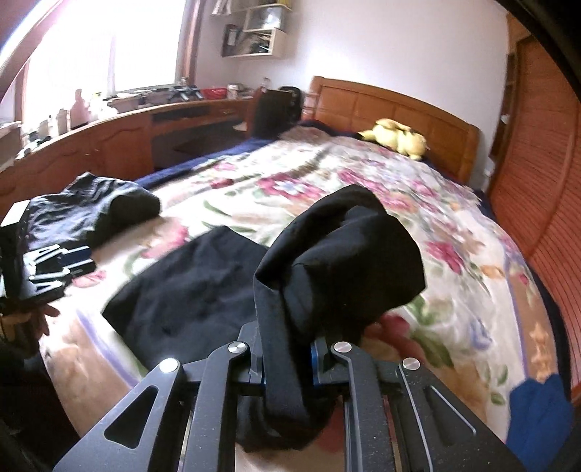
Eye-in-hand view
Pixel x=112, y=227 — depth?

16.2 inches from the camera.

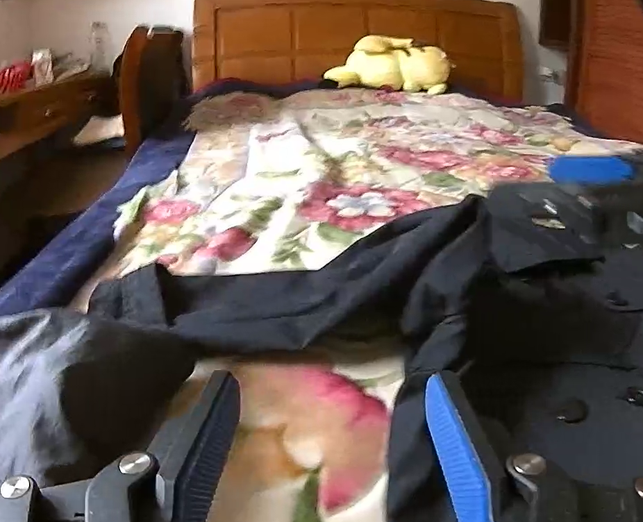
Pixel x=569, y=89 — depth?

58.7 inches from the camera.

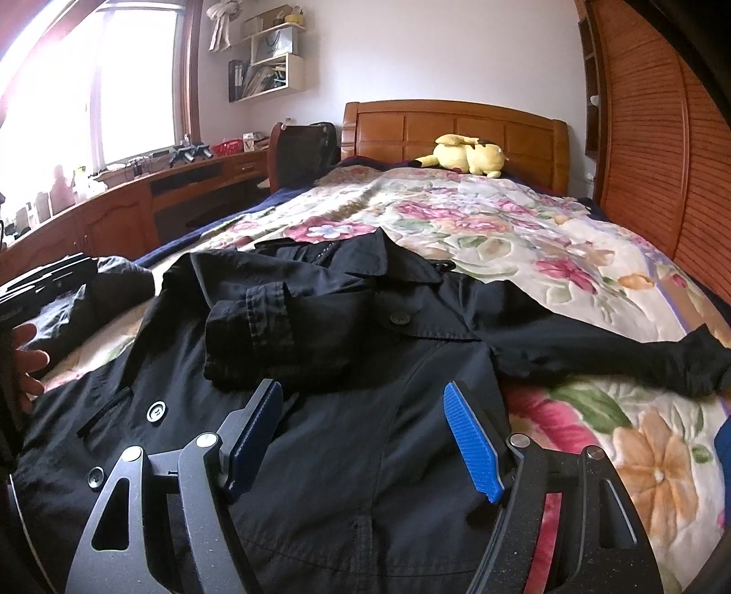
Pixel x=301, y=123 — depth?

69.7 inches from the camera.

